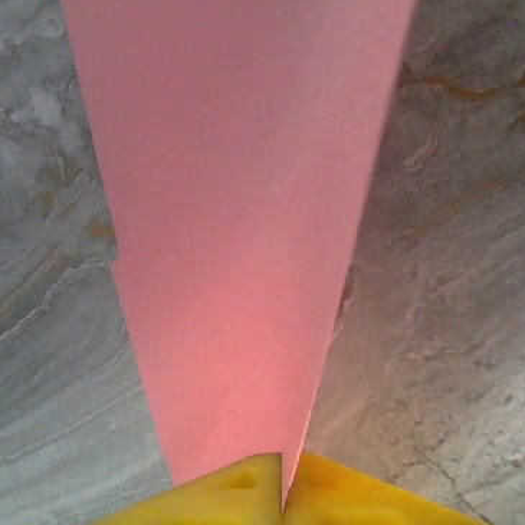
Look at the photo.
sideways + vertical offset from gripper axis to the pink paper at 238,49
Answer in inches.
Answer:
left 0.3 in / up 2.5 in
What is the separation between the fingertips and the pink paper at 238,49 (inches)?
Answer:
3.2 in
